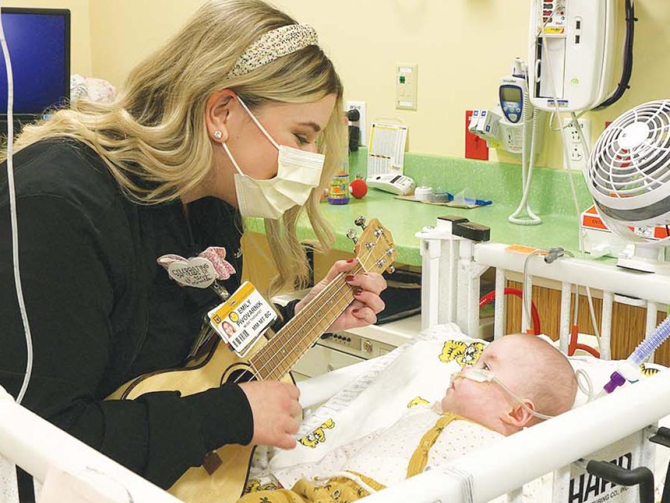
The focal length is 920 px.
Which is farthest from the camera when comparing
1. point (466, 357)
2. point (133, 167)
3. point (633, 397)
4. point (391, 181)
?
point (391, 181)

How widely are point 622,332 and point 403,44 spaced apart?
1.25 meters

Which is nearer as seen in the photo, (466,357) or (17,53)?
(466,357)

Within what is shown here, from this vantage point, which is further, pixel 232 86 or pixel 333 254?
pixel 333 254

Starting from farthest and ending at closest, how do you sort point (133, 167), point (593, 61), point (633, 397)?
1. point (593, 61)
2. point (133, 167)
3. point (633, 397)

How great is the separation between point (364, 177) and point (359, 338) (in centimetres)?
87

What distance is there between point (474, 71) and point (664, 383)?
171cm

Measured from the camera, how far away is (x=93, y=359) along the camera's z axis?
1211 mm

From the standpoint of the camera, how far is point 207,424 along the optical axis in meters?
1.25

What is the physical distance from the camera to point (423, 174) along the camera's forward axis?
2783 millimetres

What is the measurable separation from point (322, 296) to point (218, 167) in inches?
11.9

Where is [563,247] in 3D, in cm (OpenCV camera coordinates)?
(52, -1, 211)

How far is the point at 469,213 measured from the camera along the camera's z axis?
8.29 ft

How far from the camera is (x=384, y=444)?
4.46ft

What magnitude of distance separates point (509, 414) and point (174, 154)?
2.21ft

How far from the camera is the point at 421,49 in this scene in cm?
274

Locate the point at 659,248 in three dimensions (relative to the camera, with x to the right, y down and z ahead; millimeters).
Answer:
(547, -5, 1565)

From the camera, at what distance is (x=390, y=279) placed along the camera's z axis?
2.46 m

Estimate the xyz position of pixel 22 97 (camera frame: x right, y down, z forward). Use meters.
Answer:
(-1.08, -0.54, 3.19)

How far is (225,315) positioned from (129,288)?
0.15 meters

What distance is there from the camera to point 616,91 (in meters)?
2.28

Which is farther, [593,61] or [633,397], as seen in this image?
[593,61]

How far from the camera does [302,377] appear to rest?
8.19 ft
